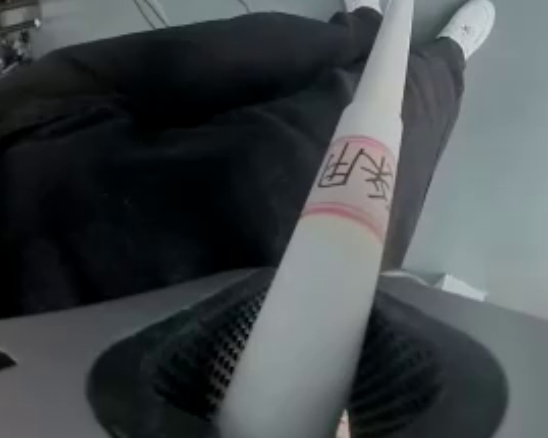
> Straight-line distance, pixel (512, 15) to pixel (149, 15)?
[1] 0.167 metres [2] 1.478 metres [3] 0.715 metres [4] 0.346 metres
2
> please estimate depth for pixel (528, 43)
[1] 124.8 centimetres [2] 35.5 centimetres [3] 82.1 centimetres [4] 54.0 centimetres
4
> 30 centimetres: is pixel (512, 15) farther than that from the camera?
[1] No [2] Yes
2
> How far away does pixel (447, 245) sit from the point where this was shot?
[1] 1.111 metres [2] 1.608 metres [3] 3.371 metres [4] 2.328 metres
1
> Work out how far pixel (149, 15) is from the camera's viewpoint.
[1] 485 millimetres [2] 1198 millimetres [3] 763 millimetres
2
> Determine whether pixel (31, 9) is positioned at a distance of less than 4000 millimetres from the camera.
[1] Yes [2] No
1
